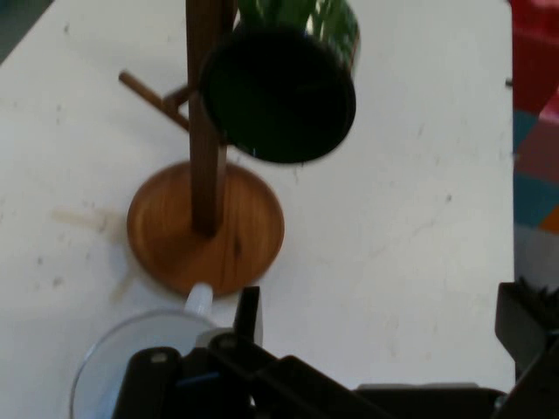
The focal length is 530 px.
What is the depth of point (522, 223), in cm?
130.3
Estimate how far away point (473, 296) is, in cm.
50.1
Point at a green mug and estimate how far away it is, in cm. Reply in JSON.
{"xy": [278, 92], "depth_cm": 31.8}
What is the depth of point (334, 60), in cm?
27.5
